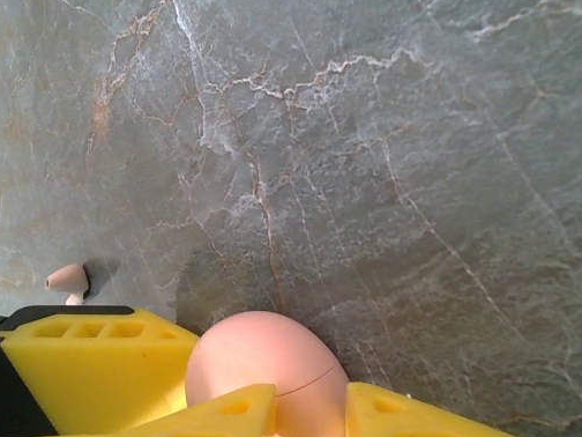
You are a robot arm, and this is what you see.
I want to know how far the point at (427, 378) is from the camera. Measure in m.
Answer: 0.088m or so.
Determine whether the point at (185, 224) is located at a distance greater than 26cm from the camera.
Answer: no
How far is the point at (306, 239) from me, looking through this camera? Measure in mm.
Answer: Close to 104mm.
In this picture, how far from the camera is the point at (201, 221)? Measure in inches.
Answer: Roughly 5.2in from the viewpoint.
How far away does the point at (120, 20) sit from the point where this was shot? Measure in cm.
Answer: I'd say 14.0cm.
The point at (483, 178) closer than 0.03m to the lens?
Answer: no
